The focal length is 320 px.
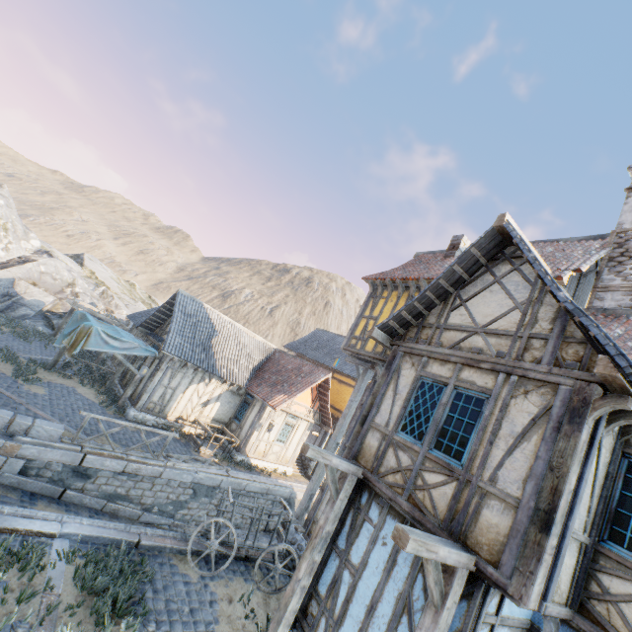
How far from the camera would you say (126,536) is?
7312 millimetres

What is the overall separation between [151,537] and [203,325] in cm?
1128

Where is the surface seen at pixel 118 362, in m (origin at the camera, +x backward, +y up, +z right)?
(-20.53, -3.05, -12.86)

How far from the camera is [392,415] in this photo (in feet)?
22.7

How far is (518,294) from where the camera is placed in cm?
612

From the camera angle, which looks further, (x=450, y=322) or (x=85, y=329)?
(x=85, y=329)

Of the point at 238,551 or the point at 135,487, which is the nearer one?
the point at 238,551

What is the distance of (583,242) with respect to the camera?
959 centimetres

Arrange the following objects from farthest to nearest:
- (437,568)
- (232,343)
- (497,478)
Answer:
(232,343) → (497,478) → (437,568)

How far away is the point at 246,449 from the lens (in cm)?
1662

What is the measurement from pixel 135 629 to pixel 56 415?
8.86 metres

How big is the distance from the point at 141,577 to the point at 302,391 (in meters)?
11.0

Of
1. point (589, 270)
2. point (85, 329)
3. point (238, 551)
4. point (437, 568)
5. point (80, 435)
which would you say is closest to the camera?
point (437, 568)

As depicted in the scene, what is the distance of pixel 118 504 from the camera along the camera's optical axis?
1091cm

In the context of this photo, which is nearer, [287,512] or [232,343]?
[287,512]

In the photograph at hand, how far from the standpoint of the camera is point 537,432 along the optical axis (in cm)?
470

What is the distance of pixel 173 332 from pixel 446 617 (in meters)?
14.8

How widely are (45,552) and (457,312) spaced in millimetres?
9423

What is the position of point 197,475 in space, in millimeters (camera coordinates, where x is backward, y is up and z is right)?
(-12688, -6403, -4738)

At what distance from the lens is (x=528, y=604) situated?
152 inches

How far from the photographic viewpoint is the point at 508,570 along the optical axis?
4.12 metres

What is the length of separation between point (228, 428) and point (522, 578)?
1623 cm

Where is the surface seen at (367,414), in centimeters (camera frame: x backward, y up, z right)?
(-751, -233, 123)
